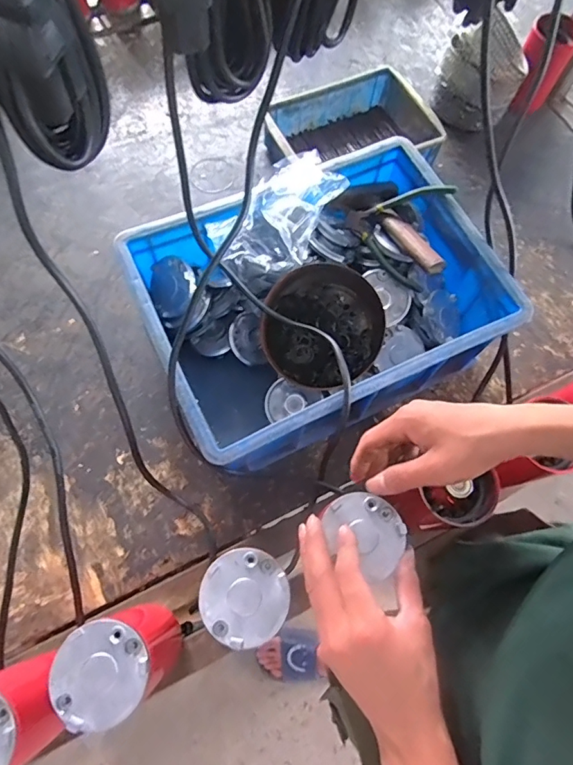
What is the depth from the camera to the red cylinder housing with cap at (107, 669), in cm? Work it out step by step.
Opposite edges: (58, 717), (167, 608)
Physical size parallel to the image plane ≈ 14.7 cm
Apparent size = sqrt((167 - 58)^2 + (717 - 608)^2) = 154 px
Focal length ≈ 470 px
Depth = focal length * physical size / apparent size = 470 * 14.7 / 154 = 44.9 cm
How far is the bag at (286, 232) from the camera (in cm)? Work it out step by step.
Opposite edges: (229, 269), (345, 177)
Physical size parallel to the image plane ≈ 17.7 cm
Apparent size = sqrt((345 - 229)^2 + (269 - 177)^2) = 148 px
Depth = focal length * physical size / apparent size = 470 * 17.7 / 148 = 56.2 cm
